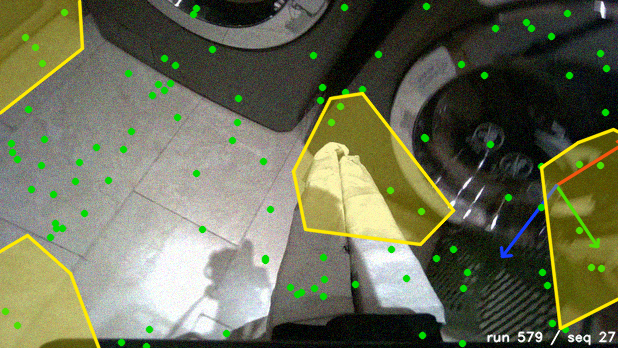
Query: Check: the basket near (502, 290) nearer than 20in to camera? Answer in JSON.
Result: {"value": false}
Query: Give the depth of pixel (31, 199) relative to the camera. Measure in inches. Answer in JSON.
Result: {"value_in": 33.8}
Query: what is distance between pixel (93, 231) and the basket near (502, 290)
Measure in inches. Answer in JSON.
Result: {"value_in": 52.0}
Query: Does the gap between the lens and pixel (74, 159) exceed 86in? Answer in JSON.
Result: {"value": false}
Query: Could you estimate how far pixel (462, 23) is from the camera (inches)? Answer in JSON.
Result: {"value_in": 19.6}
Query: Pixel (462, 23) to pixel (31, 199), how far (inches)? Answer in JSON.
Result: {"value_in": 43.7}
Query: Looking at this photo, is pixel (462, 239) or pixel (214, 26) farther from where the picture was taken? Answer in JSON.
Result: {"value": "pixel (462, 239)"}
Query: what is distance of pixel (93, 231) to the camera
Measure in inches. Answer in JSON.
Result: {"value_in": 34.5}
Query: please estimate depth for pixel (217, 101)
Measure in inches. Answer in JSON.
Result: {"value_in": 41.3}
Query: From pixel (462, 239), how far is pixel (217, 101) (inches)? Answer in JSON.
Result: {"value_in": 37.0}
